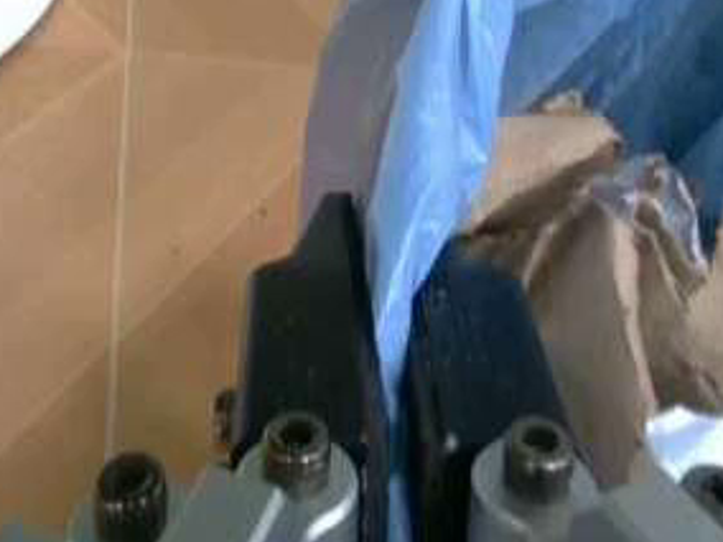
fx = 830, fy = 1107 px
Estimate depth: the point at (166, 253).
That's 526 millimeters.
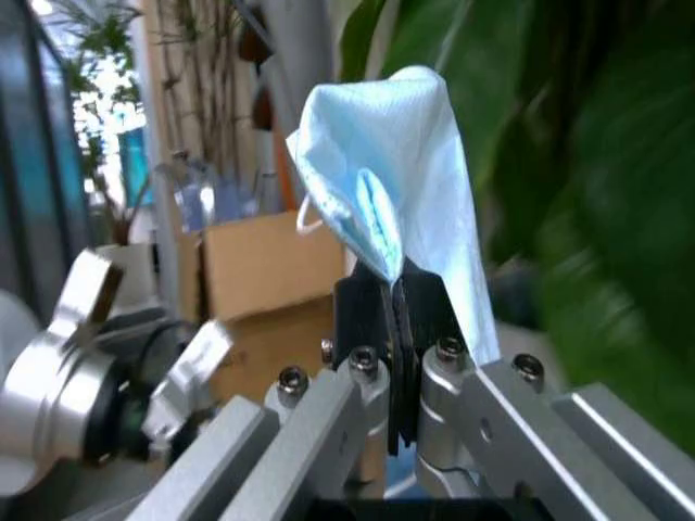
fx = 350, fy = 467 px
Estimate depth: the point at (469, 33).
That's 328 millimeters.
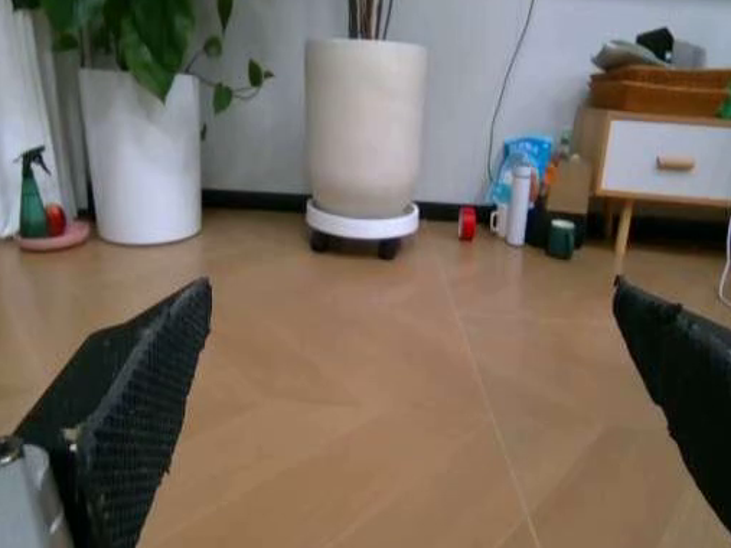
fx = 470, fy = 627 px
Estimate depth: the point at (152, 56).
That's 1333 millimeters.
